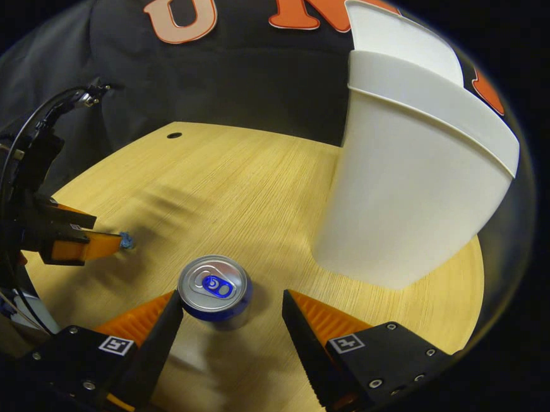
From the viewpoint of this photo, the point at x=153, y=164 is 0.384 m away.
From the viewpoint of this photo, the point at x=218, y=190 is 0.332 m away.
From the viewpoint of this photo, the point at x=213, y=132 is 0.517 m away.
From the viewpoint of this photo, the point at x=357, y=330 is 0.086 m away.
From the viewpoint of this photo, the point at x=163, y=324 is 0.084 m away.
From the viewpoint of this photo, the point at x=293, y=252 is 0.255 m away.
